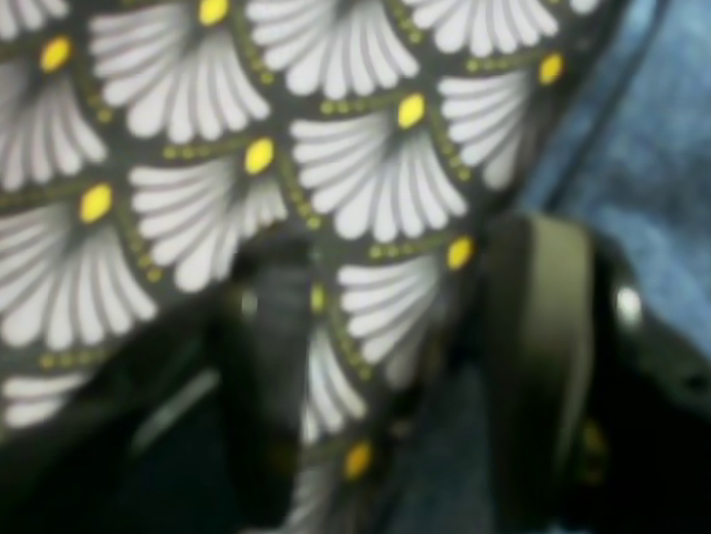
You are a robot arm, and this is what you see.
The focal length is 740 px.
Q1. Find the depth of the spot at pixel x=226, y=201. Answer in millimetres.
A1. 128

Q2. Now determine: the spot at pixel x=589, y=147 or the spot at pixel x=646, y=374, which is farther from the camera?
A2. spot at pixel x=589, y=147

Q3. How far into the scene is the spot at pixel x=517, y=471, counting from the camera? Answer in millimetres.
A3. 89

Q4. how far is it the spot at pixel x=445, y=119 to the spot at pixel x=646, y=374
Answer in millimetres.
A4. 68

